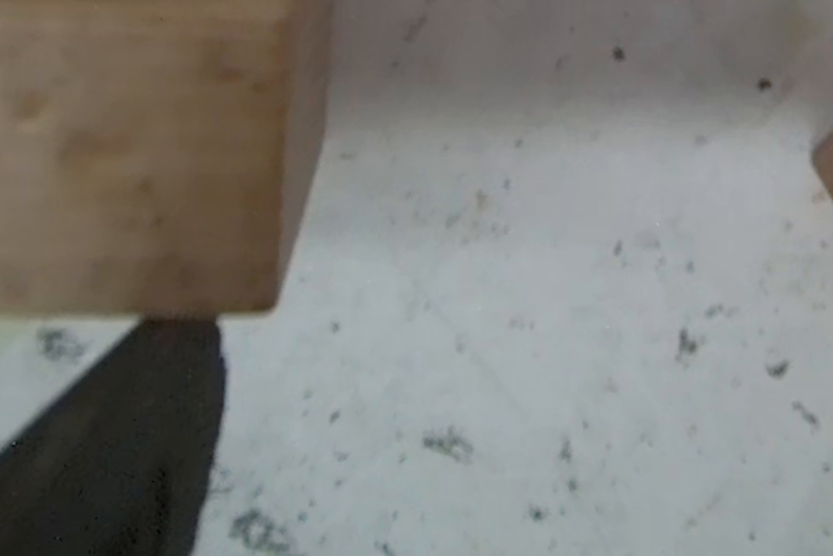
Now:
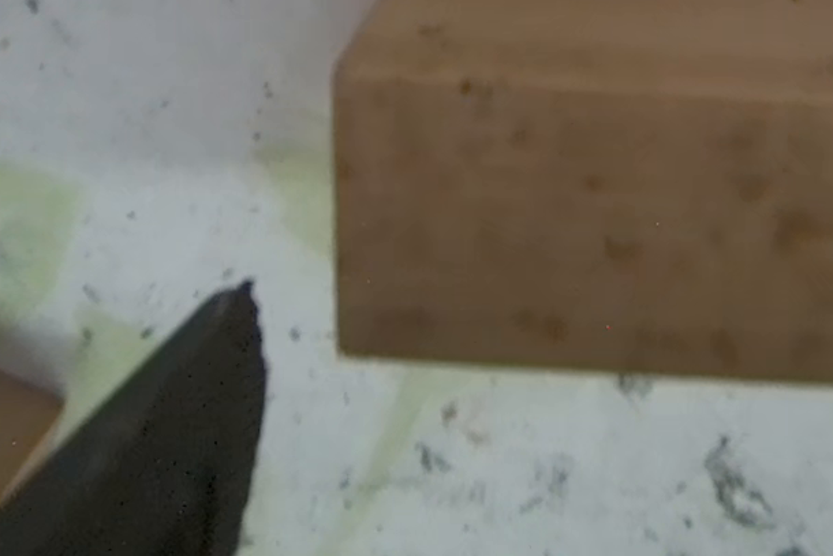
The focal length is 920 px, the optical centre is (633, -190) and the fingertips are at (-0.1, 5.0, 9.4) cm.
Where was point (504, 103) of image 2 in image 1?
out of view
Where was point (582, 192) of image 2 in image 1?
out of view
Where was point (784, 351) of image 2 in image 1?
[79, 280]
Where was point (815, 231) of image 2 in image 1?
[103, 148]
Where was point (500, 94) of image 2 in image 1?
out of view
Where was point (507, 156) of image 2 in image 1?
out of view
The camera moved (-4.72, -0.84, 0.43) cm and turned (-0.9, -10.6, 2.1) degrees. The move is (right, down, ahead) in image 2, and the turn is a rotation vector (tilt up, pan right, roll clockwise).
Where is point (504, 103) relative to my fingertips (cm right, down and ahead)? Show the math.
Same point in image 1: out of view, so can't triangulate
Depth ≈ 8.8 cm
Right of the camera ≈ -1.2 cm
Down from the camera ≈ 2.6 cm
From the fingertips = (right, down, depth) − fingertips = (-1.2, 2.6, 8.8) − (-0.1, 5.0, 9.4) = (-1.1, -2.4, -0.6) cm
Would closing now pinch that exact spot? no
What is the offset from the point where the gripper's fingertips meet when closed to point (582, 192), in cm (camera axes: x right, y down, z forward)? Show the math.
Same point in image 1: out of view, so can't triangulate
Depth ≈ 9.0 cm
Right of the camera ≈ -0.5 cm
Down from the camera ≈ 3.5 cm
From the fingertips = (right, down, depth) − fingertips = (-0.5, 3.5, 9.0) − (-0.1, 5.0, 9.4) = (-0.4, -1.5, -0.4) cm
Would closing now pinch that exact spot? maybe
